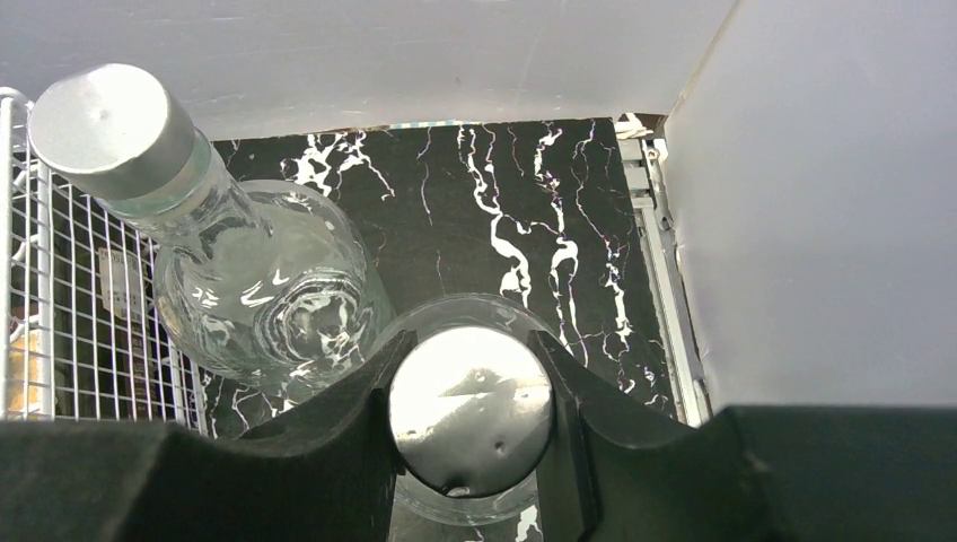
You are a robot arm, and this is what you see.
**In image coordinates where y increases downward, which object has the smaller y value: the bottle located at (x=273, y=307) or the silver cap located at (x=111, y=129)?
(A) the bottle
(B) the silver cap**
(B) the silver cap

**Working up from the photo's lower edge, would the bottle located at (x=273, y=307) be met sooner than the silver cap located at (x=111, y=129)?
(A) no
(B) yes**
(B) yes

**If depth is the z coordinate along the optical axis, pointing away from the lens, is the depth of the bottle located at (x=273, y=307) lower than that of the silver cap located at (x=111, y=129)?
(A) no
(B) yes**
(A) no

**Someone says the silver cap located at (x=111, y=129) is farther from the camera than the bottle located at (x=273, y=307). Are they right?
(A) no
(B) yes**
(A) no

**Would telling the robot to swing its gripper leftward in the camera frame send it toward it or away from it, with respect to the bottle located at (x=273, y=307)?
(A) toward it
(B) away from it**
(A) toward it

